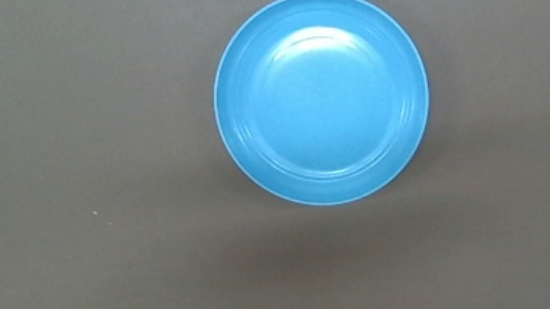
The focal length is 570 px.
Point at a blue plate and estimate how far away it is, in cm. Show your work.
Location: (322, 95)
Edge pixels: (214, 98), (428, 98)
Apparent size = 428 - 214 = 214 px
Physical size: about 19.7 cm
Depth = focal length * physical size / apparent size = 570 * 19.7 / 214 = 52.5 cm
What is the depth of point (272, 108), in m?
0.537
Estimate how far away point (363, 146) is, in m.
0.546
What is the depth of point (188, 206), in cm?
55.9
